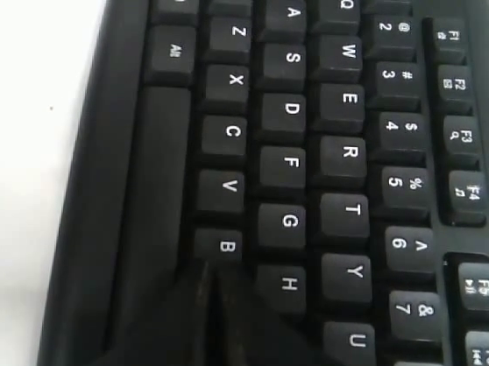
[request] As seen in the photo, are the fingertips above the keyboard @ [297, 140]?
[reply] No.
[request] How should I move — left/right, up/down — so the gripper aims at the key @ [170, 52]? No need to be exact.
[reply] Left by 1 inch / up by 3 inches.
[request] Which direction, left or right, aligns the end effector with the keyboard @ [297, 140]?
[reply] Right.
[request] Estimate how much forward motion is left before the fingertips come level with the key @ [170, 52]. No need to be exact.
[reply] 2 inches.
